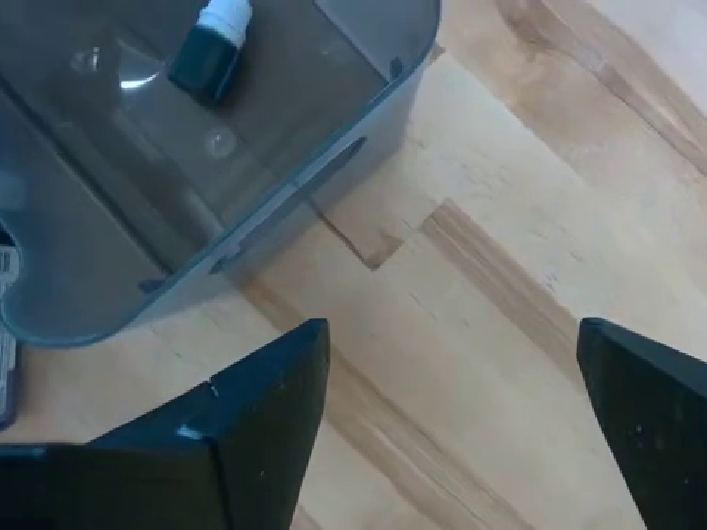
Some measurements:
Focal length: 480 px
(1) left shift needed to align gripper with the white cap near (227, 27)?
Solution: Yes
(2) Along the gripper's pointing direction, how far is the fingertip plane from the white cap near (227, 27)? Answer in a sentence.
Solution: Measured along the approach axis, the fingertips are short of the white cap near (227, 27) by 0.108m.
